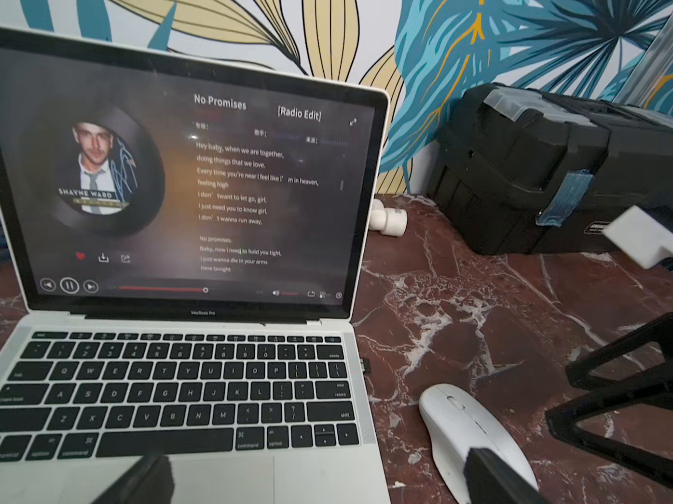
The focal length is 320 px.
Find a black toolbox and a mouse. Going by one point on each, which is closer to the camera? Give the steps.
Black toolbox: at (518, 138), depth ≈ 41.0 cm
Mouse: at (460, 423), depth ≈ 26.9 cm
Compare the depths: 26.9 < 41.0
Closer to the camera: mouse
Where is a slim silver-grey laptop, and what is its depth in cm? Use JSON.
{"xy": [184, 176], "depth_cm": 26.1}
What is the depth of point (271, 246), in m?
0.296
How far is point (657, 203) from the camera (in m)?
0.181
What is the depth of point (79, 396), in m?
0.251
